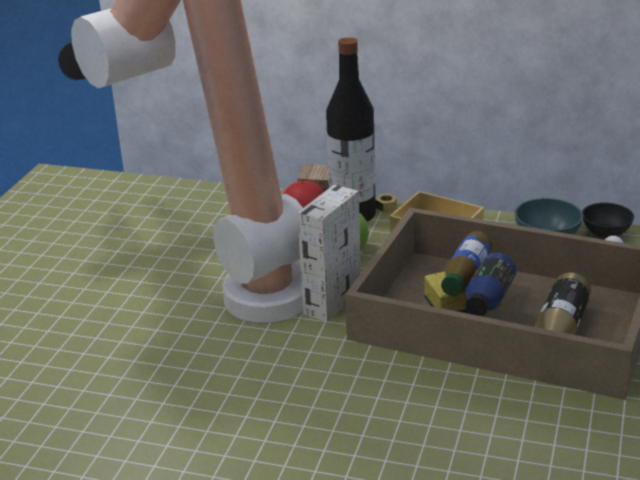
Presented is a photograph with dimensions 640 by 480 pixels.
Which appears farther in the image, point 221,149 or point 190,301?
point 190,301

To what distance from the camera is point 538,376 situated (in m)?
1.454

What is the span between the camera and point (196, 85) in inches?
90.43

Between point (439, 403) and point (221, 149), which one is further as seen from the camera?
point (221, 149)

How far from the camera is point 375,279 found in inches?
62.62

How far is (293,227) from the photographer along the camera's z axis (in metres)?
1.570

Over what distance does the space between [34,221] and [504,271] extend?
2.679ft

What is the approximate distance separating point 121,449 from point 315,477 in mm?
245

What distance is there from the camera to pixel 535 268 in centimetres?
167.0

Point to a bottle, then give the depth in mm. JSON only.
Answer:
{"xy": [466, 262], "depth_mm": 1564}

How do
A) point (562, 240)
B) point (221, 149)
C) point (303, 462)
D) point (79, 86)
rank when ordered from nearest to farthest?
1. point (303, 462)
2. point (221, 149)
3. point (562, 240)
4. point (79, 86)

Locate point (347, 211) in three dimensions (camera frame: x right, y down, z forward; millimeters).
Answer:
(38, -40, 1565)

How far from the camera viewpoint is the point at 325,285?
5.130ft

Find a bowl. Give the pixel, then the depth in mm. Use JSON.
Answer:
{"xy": [607, 219], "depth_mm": 1799}

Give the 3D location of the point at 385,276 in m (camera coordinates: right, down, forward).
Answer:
(0.095, 0.053, 1.631)

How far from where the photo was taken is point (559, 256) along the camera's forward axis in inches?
64.73

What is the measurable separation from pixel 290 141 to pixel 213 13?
85.3 centimetres

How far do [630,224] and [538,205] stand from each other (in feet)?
0.481

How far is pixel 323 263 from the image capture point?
5.073 feet
